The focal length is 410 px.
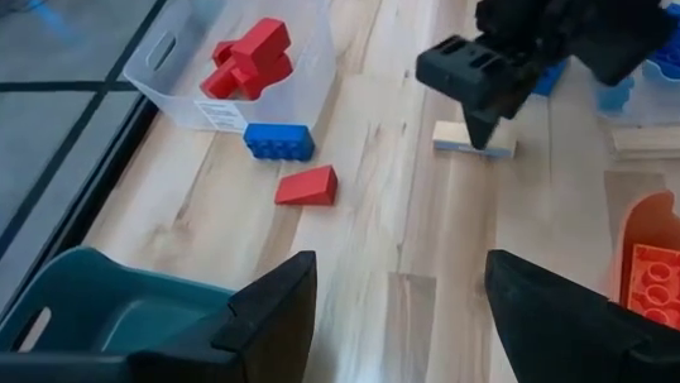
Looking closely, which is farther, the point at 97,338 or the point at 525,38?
the point at 97,338

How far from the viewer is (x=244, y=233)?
39.2 cm

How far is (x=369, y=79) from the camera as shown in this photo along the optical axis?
0.47 meters

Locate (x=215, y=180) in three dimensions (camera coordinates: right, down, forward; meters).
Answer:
(-0.130, -0.012, 0.437)

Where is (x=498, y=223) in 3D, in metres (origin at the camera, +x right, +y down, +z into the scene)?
(0.134, 0.027, 0.339)

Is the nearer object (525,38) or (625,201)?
(525,38)

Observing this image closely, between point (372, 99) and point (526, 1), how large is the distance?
0.22m

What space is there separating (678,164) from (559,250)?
132 mm

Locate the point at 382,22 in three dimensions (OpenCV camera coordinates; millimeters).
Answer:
(54, -215, 521)

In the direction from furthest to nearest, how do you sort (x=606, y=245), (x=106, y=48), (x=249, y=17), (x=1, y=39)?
(x=1, y=39), (x=106, y=48), (x=249, y=17), (x=606, y=245)

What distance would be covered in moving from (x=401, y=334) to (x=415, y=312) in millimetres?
20

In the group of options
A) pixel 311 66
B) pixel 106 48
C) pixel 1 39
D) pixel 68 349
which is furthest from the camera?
pixel 1 39

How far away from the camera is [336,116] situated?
1.468ft

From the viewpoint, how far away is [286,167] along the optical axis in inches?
16.73

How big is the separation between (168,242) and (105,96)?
2.06 metres

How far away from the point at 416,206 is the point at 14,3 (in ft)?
12.11

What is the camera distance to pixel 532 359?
8.0cm

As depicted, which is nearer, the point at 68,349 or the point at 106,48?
the point at 68,349

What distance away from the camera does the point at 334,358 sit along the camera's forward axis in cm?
31.0

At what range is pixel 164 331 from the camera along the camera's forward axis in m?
0.35

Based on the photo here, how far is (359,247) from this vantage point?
0.36m

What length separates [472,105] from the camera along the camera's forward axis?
0.23 metres

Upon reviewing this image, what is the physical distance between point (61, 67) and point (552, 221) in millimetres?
2762
